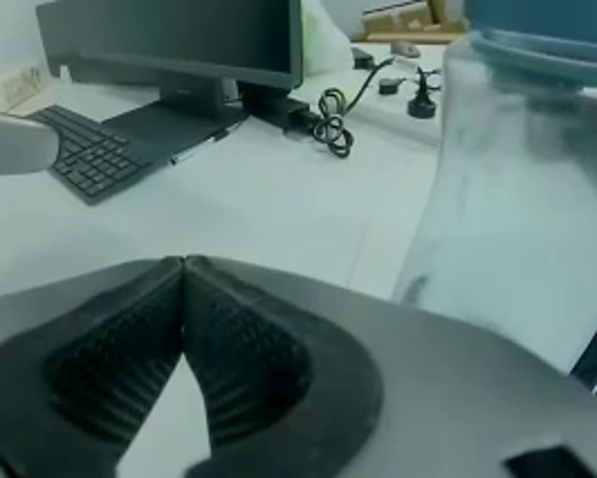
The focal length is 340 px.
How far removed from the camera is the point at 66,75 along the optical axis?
0.752 metres

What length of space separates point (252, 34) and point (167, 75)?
11.61 inches

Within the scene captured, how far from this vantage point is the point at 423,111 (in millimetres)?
464

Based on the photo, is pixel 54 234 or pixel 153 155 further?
pixel 153 155

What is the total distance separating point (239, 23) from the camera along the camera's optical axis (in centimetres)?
31.5

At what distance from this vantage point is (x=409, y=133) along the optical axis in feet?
1.599

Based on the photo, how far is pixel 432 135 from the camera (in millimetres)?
465

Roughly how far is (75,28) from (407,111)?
84.1cm

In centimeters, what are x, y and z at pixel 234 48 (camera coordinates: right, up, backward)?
(-6.4, 21.0, -33.6)

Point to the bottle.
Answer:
[573,115]

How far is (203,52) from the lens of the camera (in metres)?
0.362

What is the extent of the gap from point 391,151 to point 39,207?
45.9 cm

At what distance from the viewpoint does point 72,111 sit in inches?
22.95

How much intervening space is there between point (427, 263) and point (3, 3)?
1.399 metres

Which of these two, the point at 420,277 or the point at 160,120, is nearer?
the point at 420,277

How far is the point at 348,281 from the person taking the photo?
297mm

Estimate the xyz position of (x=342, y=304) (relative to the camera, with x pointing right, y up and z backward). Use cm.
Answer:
(1.1, -1.7, -9.7)
